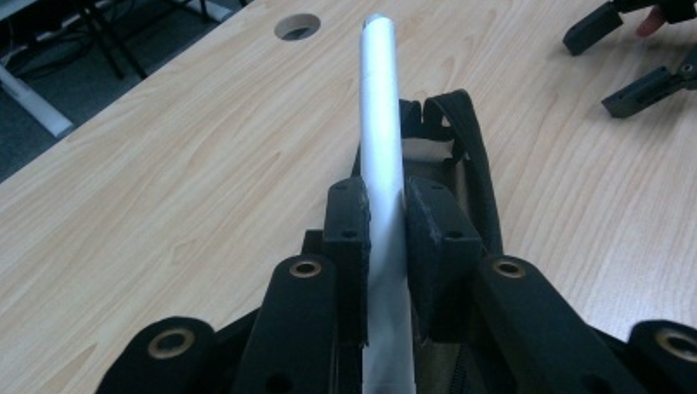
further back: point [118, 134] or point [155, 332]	Point [118, 134].
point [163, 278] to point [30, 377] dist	89 millimetres.
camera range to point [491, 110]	295 millimetres.
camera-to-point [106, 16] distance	1699 millimetres.
